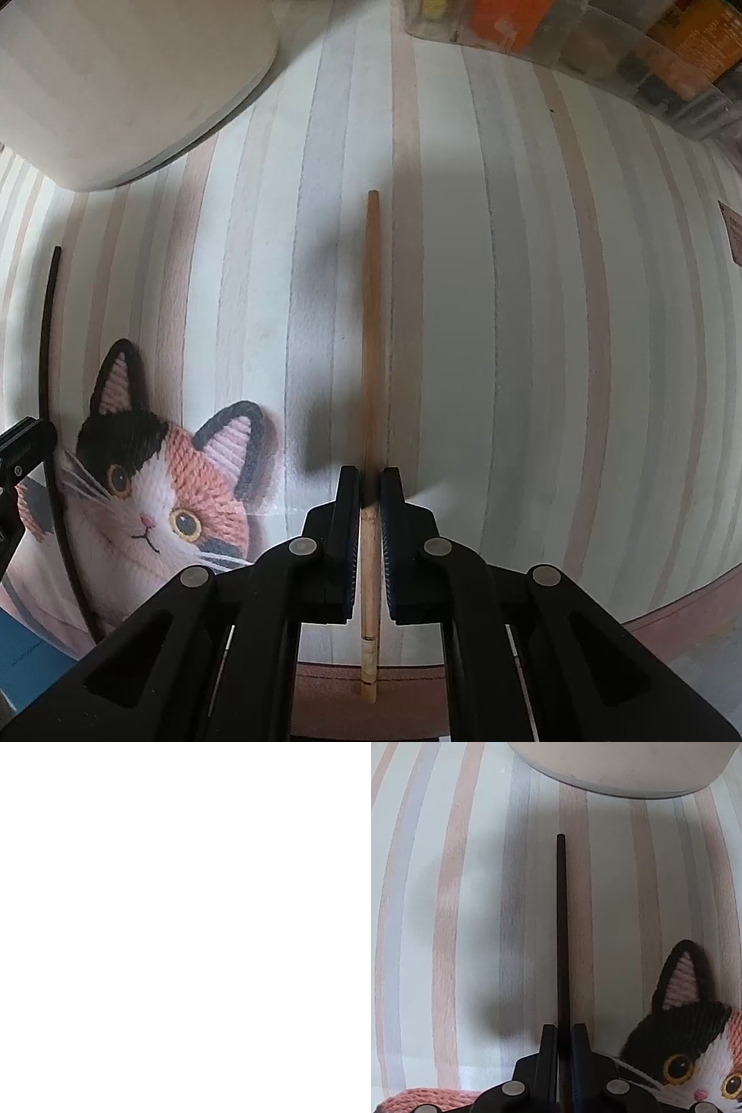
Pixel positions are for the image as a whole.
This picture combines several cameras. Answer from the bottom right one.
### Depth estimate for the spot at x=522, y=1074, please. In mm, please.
The camera is 86 millimetres from the spot at x=522, y=1074.

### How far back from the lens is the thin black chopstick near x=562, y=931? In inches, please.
That's 5.4 inches.

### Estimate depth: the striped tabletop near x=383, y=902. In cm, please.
Estimated at 14.5 centimetres.

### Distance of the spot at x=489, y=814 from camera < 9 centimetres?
no

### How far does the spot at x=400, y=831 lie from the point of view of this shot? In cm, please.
15.4 centimetres, roughly.

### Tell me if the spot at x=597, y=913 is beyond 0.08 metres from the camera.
yes

